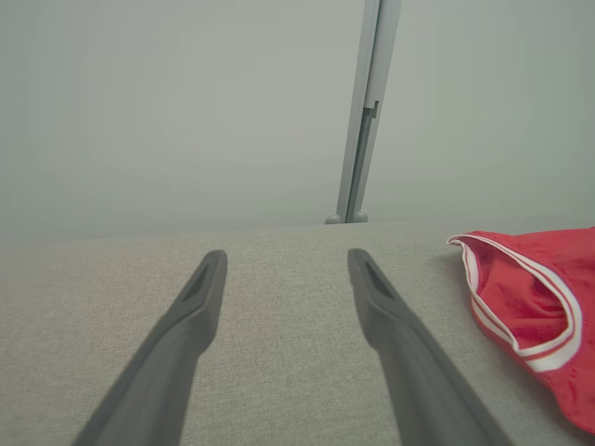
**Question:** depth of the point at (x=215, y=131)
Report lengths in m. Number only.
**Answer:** 0.61

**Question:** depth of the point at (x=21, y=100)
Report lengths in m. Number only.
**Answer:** 0.50

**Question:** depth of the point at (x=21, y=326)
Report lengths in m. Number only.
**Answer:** 0.24

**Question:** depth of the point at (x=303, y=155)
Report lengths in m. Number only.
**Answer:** 0.67

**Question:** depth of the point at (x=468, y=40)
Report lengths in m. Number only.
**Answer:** 0.65

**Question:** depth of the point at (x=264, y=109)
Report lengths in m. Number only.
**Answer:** 0.61

